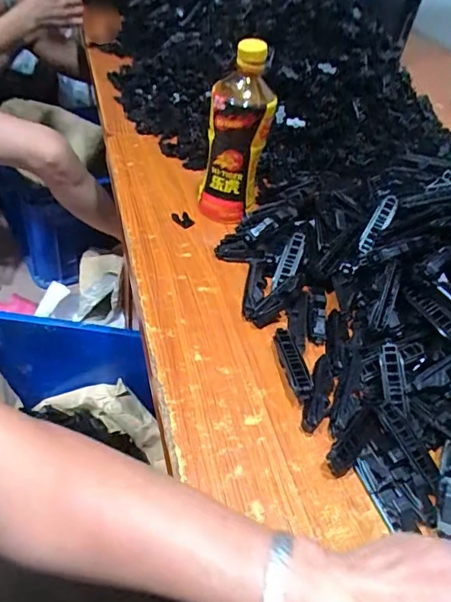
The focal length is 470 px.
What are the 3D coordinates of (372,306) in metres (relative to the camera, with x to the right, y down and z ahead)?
(0.147, 0.005, 0.475)

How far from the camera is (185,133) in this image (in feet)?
2.325

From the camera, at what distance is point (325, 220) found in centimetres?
55.5

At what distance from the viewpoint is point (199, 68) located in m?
0.756

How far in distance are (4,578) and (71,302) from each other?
77.7 centimetres

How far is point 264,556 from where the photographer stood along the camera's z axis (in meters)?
0.261

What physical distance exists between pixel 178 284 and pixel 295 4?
49.4cm

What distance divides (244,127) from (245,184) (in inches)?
2.82

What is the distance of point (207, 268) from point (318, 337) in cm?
14.7

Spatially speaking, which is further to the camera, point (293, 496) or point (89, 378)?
point (89, 378)

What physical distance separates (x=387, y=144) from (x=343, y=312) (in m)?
0.353

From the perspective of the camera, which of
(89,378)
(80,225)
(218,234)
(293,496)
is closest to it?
(293,496)

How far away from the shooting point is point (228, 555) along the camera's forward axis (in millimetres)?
257

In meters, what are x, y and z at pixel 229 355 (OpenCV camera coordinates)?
(0.004, 0.051, 0.448)

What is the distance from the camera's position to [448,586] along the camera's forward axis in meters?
0.251

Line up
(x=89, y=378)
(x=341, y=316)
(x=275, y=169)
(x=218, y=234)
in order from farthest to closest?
(x=89, y=378)
(x=275, y=169)
(x=218, y=234)
(x=341, y=316)

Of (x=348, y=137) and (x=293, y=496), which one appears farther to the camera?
(x=348, y=137)

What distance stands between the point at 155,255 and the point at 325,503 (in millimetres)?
308

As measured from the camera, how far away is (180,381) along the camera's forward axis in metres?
0.416

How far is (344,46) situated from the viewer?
0.685 meters

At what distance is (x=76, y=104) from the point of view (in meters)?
1.705

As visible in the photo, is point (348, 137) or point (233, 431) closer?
point (233, 431)

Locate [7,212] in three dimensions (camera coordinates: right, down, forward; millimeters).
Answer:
(-668, -274, 1460)
